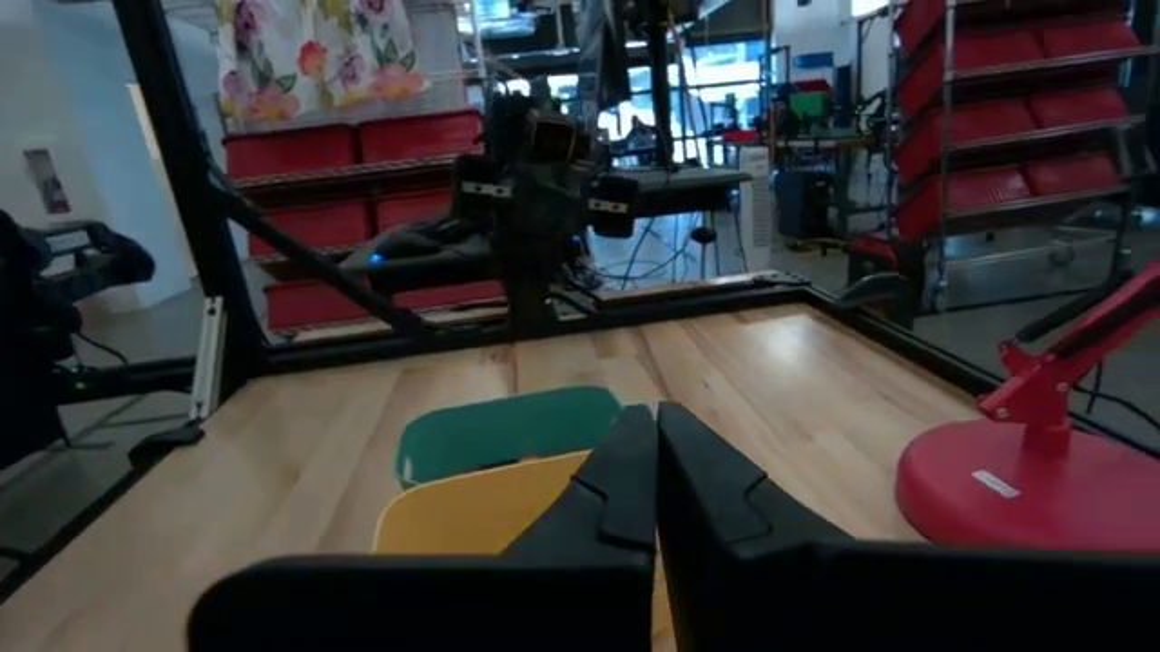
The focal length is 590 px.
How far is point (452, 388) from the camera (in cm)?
63.4
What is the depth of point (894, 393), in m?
0.515
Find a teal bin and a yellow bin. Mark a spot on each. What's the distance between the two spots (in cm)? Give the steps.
Teal bin: pixel (504, 431), depth ≈ 45.0 cm
Yellow bin: pixel (461, 515), depth ≈ 34.6 cm
Difference in the image plane ≈ 3.3 cm
Depth difference = 45.0 − 34.6 = 10.4 cm
Total distance = √(difference in the image plane² + depth difference²) = √(3.3² + 10.4²) = 10.9 cm
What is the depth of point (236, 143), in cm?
229.1
